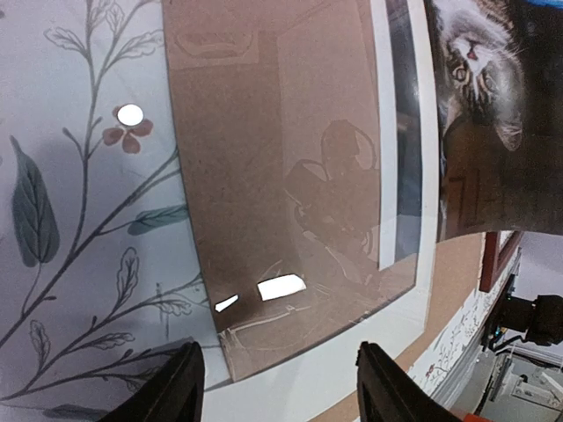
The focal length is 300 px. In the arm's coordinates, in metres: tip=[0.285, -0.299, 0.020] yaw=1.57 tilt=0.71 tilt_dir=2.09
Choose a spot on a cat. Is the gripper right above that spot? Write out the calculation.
Cat: at (479, 37)
Where the gripper would land: (251, 336)
Error right in the image ~ 0.187 m
Error up in the image ~ 0.173 m
Image right, in the arm's axes = (cos(yaw), sin(yaw)) = (cos(1.57), sin(1.57)) = (0.001, 1.000)
Image up, in the arm's axes = (-sin(yaw), cos(yaw)) = (-1.000, 0.001)
Move = error right * image right + error up * image up = 0.187 * (0.001, 1.000) + 0.173 * (-1.000, 0.001) = (-0.173, 0.187) m
Target = tip + move = (0.285, -0.299) + (-0.173, 0.187) = (0.112, -0.112) m
Distance to move = sqrt((-0.173)**2 + 0.187**2) = 0.255 m
Lined up (within 0.02 m)? 0.255 >= 0.02, so no
